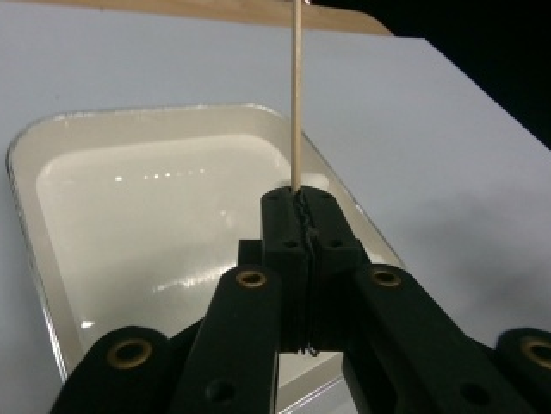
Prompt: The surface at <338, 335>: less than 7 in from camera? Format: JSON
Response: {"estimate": true}

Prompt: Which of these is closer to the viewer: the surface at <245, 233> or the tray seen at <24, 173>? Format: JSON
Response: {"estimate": "tray seen at <24, 173>"}

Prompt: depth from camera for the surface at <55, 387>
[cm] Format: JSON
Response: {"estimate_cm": 11.8}

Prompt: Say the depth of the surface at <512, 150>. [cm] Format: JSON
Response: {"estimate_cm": 37.0}

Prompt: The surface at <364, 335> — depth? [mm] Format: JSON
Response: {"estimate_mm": 68}

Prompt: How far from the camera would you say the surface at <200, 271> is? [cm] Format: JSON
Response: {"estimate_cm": 16.2}

